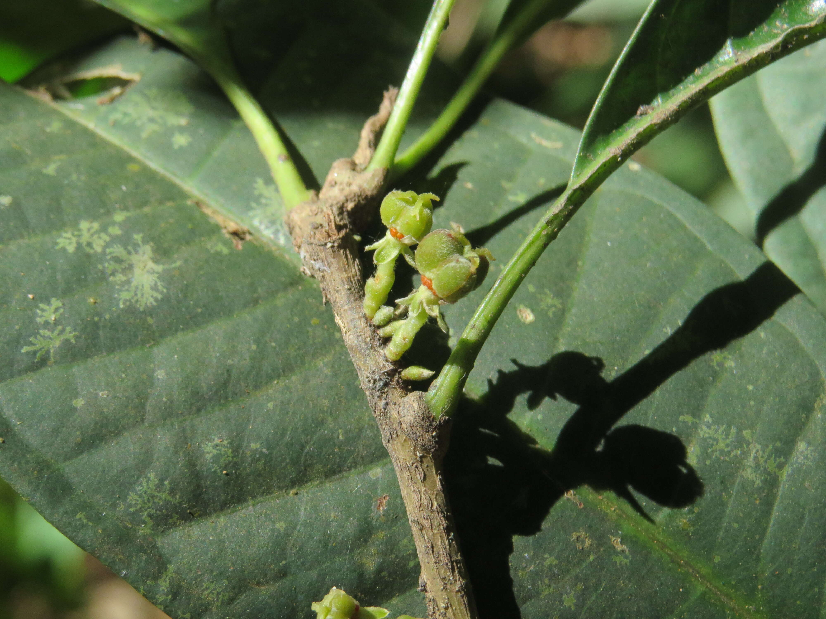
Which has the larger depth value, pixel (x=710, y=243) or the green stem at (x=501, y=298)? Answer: pixel (x=710, y=243)
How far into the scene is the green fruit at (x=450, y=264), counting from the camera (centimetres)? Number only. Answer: 8.4
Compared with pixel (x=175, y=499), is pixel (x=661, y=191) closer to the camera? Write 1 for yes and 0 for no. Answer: 0
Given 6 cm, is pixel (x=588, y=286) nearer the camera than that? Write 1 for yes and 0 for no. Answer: 0
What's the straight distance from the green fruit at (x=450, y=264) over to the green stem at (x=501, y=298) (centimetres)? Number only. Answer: 0.8
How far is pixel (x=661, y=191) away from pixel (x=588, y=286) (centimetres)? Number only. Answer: 2.3
